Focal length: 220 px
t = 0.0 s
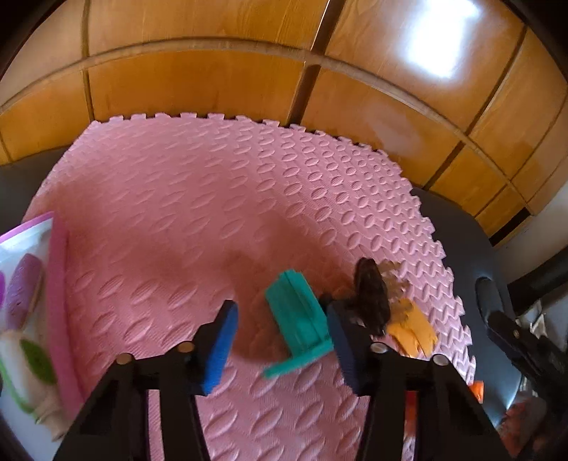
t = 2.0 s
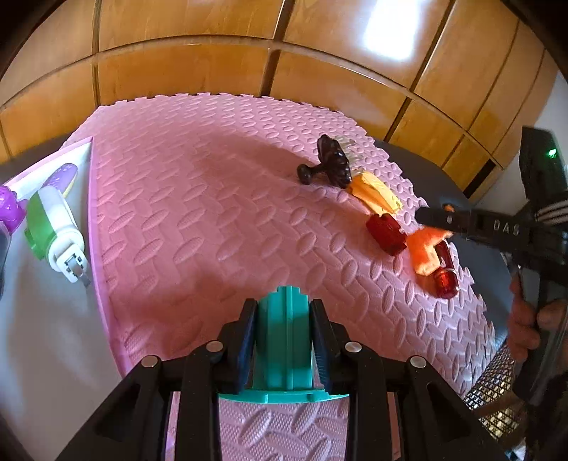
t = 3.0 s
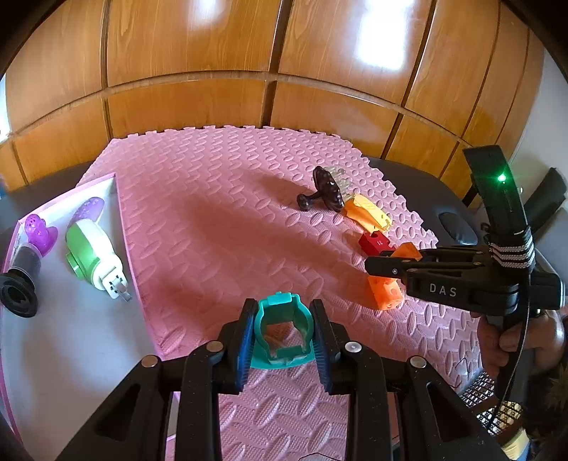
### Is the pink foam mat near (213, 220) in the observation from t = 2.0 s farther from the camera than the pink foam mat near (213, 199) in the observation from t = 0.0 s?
no

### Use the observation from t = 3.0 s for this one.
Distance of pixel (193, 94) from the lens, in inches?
14.0 in

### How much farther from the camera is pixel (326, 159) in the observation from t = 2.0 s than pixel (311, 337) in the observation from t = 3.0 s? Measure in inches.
4.4 in

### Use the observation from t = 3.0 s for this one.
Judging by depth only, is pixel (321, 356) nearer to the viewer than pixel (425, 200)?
yes

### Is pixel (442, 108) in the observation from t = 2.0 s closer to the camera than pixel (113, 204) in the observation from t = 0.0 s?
no

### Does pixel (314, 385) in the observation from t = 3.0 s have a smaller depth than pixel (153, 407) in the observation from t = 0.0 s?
no

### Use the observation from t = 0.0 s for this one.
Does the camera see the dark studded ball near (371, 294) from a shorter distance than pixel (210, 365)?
no

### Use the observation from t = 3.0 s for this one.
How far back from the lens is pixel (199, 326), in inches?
6.2 in

